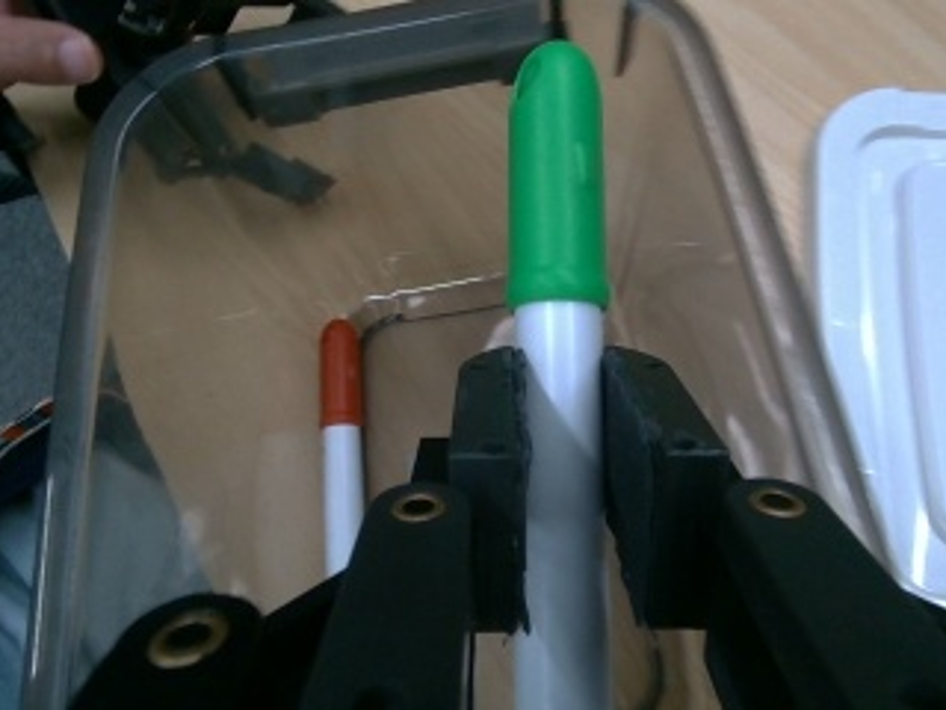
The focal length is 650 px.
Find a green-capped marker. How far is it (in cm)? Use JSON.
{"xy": [560, 190], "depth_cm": 11.2}
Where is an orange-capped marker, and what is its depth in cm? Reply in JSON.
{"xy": [341, 430], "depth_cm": 25.0}
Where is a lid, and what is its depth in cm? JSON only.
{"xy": [903, 297], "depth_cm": 25.7}
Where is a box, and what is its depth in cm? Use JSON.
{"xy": [90, 341], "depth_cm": 14.9}
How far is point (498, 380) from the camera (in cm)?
9.2
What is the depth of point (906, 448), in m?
0.237
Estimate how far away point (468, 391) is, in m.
0.089
